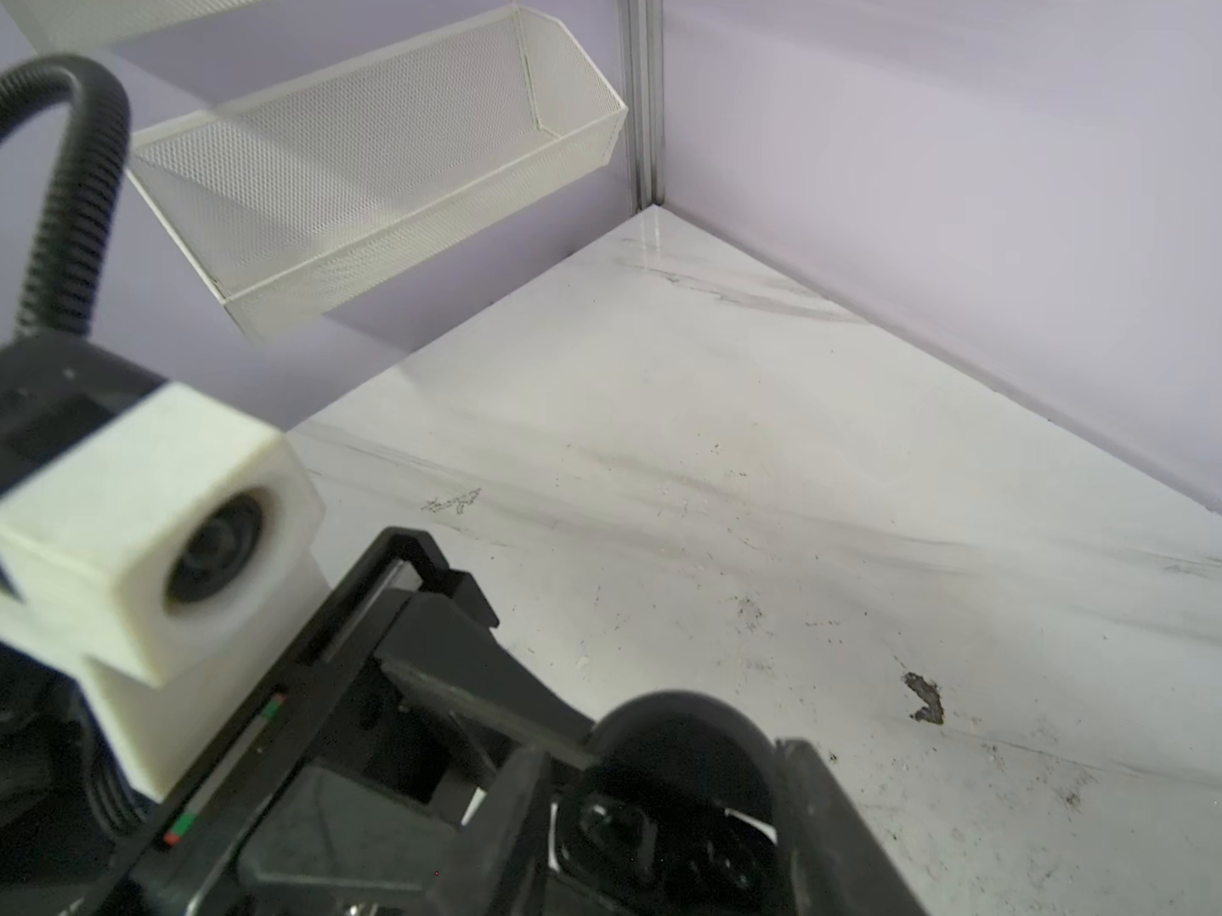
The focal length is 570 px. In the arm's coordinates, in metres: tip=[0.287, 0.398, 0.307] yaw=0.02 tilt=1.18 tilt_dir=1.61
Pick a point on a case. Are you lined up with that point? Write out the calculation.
Case: pixel (680, 842)
Where the gripper would land if lowered straight down: (663, 801)
Error right in the image ≈ 0.003 m
Error up in the image ≈ -0.005 m
Image right, in the arm's axes = (cos(yaw), sin(yaw)) = (cos(0.02), sin(0.02)) = (1.000, 0.020)
Image up, in the arm's axes = (-sin(yaw), cos(yaw)) = (-0.020, 1.000)
Move = error right × image right + error up × image up = 0.003 × (1.000, 0.020) + (-0.005) × (-0.020, 1.000) = (0.003, -0.005) m
Target = tip + move = (0.287, 0.398) + (0.003, -0.005) = (0.290, 0.393) m
Distance to move = √(0.003² + (-0.005)²) = 0.006 m
Lined up (within 0.02 m)? 0.006 < 0.02, so yes
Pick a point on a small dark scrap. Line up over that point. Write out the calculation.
Small dark scrap: pixel (926, 694)
Where the gripper would land if lowered straight down: (663, 801)
Error right in the image ≈ 0.164 m
Error up in the image ≈ 0.110 m
Image right, in the arm's axes = (cos(yaw), sin(yaw)) = (cos(0.02), sin(0.02)) = (1.000, 0.020)
Image up, in the arm's axes = (-sin(yaw), cos(yaw)) = (-0.020, 1.000)
Move = error right × image right + error up × image up = 0.164 × (1.000, 0.020) + 0.110 × (-0.020, 1.000) = (0.162, 0.113) m
Target = tip + move = (0.287, 0.398) + (0.162, 0.113) = (0.449, 0.511) m
Distance to move = √(0.162² + 0.113²) = 0.198 m
Lined up before the move (within 0.02 m)? 0.198 ≥ 0.02, so no
